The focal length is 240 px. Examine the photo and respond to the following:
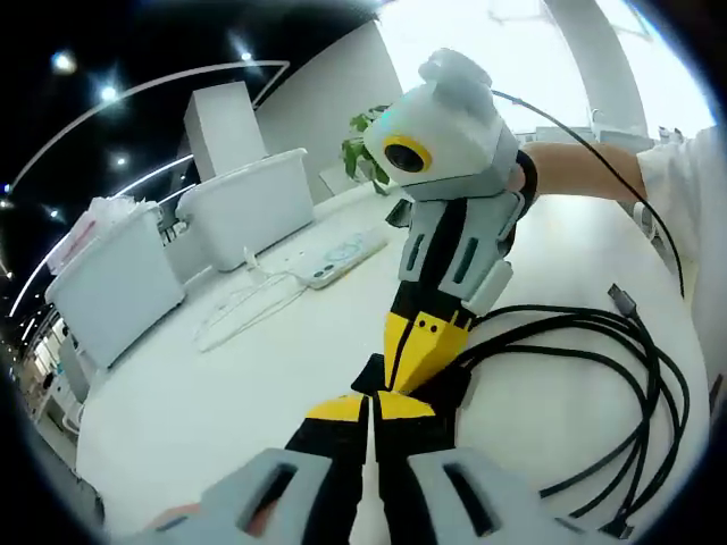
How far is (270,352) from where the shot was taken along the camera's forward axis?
219 millimetres

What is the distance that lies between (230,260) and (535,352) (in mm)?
651

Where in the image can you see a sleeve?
(682,170)

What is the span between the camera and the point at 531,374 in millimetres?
117

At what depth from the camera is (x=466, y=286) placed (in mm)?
115

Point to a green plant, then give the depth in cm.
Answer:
(354, 152), 73.9 cm

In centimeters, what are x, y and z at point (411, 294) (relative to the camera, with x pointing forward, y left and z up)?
(14.6, -2.4, -1.1)

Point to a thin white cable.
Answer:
[242,298]

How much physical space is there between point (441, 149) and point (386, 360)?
124 mm

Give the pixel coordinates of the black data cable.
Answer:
(636, 375)

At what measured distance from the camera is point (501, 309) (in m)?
0.171

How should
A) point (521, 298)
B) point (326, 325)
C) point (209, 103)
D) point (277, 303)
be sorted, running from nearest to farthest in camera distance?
point (521, 298) < point (326, 325) < point (277, 303) < point (209, 103)

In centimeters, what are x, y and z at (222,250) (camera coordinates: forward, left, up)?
(53.1, 38.9, 6.9)

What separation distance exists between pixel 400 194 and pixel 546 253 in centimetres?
57.2

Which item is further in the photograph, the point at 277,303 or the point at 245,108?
the point at 245,108

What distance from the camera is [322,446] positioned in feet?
0.199

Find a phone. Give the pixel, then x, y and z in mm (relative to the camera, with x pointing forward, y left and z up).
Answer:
[341,263], at (324, 42, 18)

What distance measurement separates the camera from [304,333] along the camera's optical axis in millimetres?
233

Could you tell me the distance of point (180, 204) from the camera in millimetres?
446

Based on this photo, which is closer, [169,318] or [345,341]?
[345,341]

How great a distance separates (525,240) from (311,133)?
11.445ft

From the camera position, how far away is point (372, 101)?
2.193 m

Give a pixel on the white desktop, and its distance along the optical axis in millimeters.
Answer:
[227, 386], 187 millimeters
